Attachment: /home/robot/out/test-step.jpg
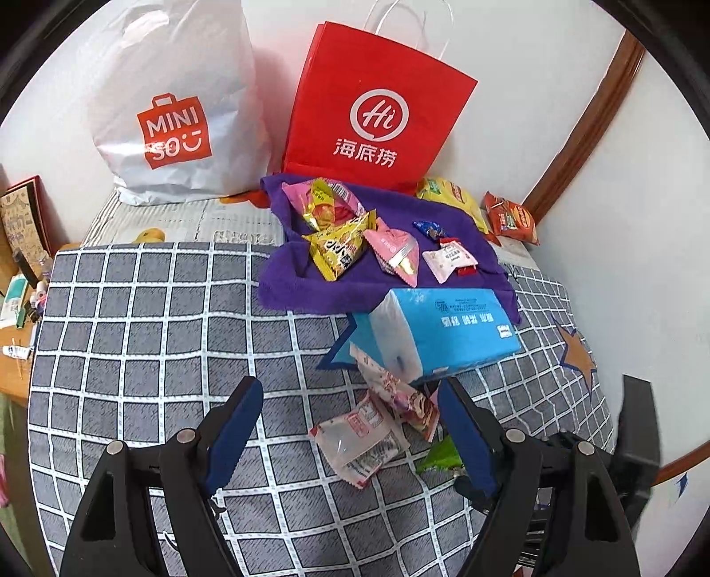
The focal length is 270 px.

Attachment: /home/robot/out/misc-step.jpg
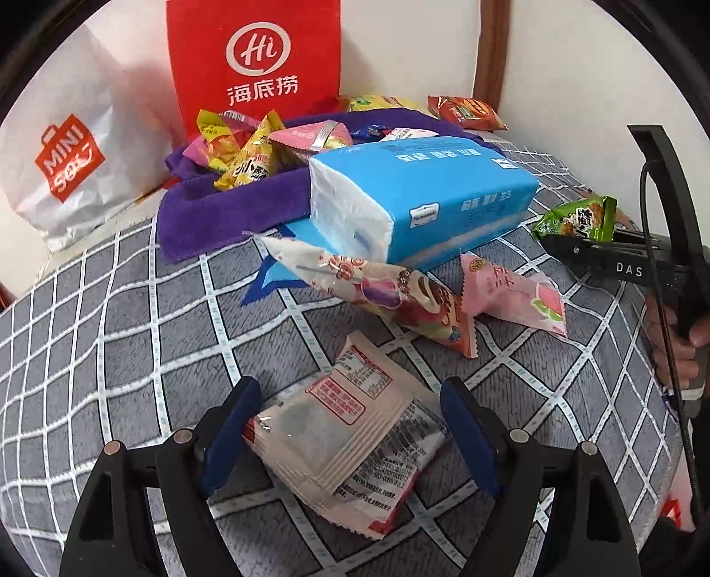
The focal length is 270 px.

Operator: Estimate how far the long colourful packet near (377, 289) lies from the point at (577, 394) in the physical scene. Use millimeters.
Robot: I get 122 mm.
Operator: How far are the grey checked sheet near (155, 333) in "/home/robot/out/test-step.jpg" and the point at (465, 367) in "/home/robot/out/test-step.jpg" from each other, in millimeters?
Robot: About 295 mm, straight-line.
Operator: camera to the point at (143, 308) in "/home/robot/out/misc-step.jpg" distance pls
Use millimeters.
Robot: The camera is 141 mm from the point at (143, 308) in "/home/robot/out/misc-step.jpg".
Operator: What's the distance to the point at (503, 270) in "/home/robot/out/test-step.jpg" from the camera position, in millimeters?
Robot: Estimated at 383 mm.
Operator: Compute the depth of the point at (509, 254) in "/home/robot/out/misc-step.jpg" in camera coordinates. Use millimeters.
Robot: About 177 mm from the camera.
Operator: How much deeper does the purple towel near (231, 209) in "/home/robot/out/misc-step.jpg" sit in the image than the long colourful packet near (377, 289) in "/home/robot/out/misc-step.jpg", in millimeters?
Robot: Roughly 48 mm farther from the camera.
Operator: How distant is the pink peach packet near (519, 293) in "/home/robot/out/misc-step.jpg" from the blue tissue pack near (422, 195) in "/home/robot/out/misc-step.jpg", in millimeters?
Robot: Roughly 70 mm in a straight line.
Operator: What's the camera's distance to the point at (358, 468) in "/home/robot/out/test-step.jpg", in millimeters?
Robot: That's 193 mm.
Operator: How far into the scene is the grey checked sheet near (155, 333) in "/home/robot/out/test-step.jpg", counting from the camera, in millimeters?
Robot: I'd estimate 204 mm.
